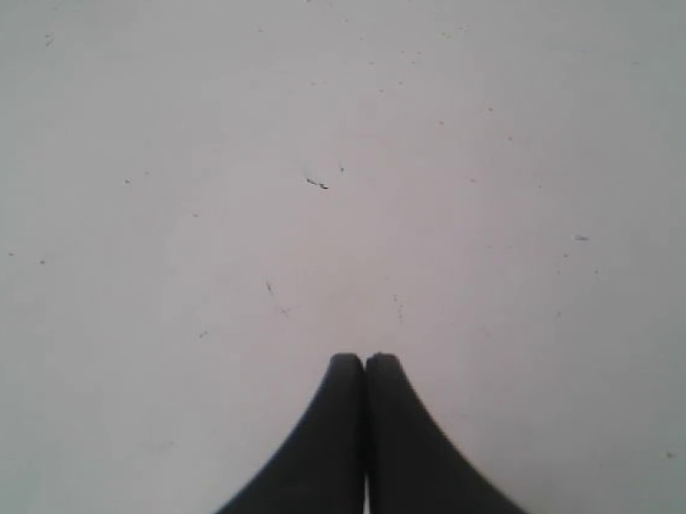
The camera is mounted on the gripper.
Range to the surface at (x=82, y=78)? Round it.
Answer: That's 16 inches.
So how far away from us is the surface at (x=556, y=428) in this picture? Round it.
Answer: Maybe 9 inches.
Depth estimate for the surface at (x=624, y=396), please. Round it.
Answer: Close to 9 inches.
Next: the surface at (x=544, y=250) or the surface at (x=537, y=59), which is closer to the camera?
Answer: The surface at (x=544, y=250) sits closer.
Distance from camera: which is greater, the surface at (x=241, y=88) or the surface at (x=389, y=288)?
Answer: I'd go with the surface at (x=241, y=88).
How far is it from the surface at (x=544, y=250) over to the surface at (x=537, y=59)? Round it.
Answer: Roughly 6 inches.
